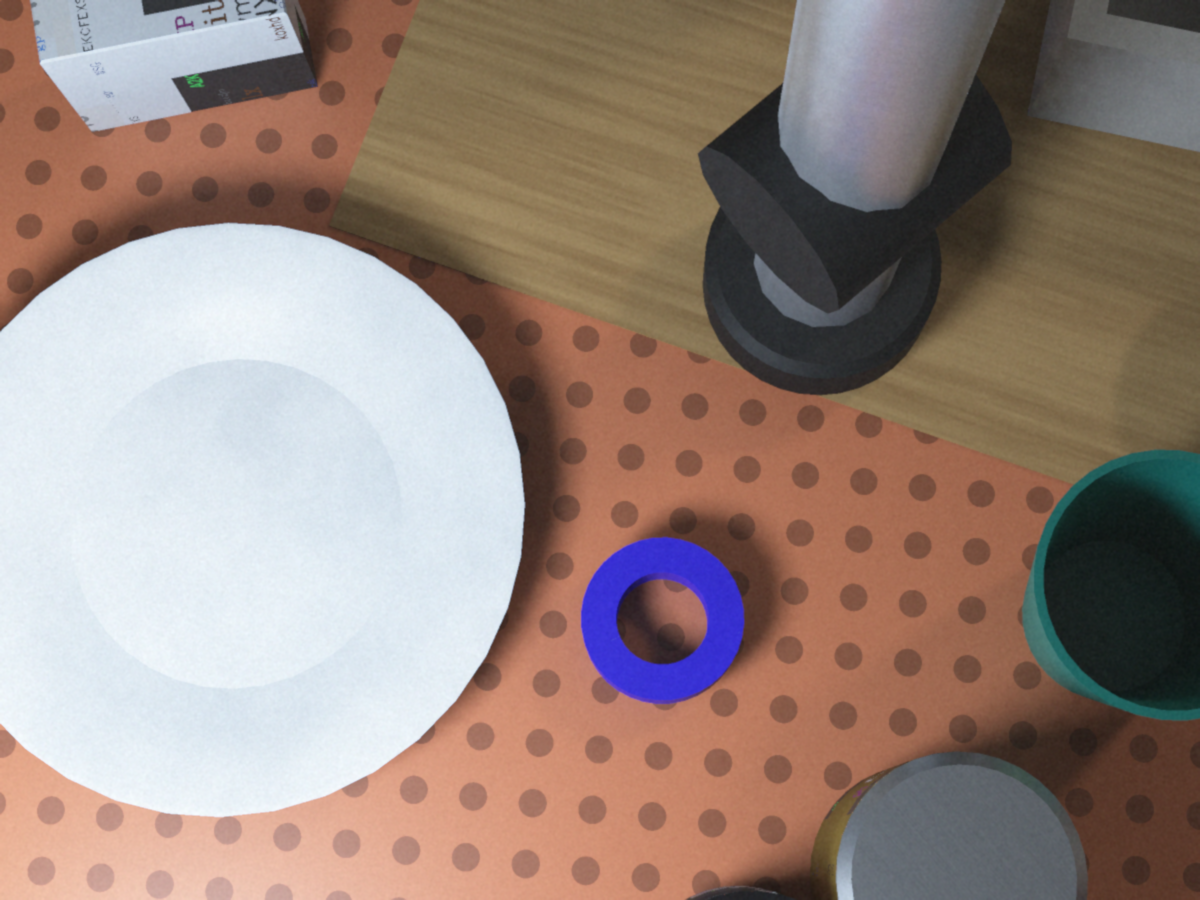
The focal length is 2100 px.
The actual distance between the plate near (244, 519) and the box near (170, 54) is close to six inches.
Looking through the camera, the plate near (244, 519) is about twenty-nine inches away.
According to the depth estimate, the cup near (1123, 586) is twenty-nine inches from the camera.
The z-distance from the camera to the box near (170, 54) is twenty-nine inches.
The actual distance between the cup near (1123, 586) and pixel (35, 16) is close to seventeen inches.
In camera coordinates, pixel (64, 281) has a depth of twenty-nine inches.
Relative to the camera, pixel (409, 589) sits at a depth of twenty-nine inches.
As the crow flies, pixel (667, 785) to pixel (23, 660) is nine inches.
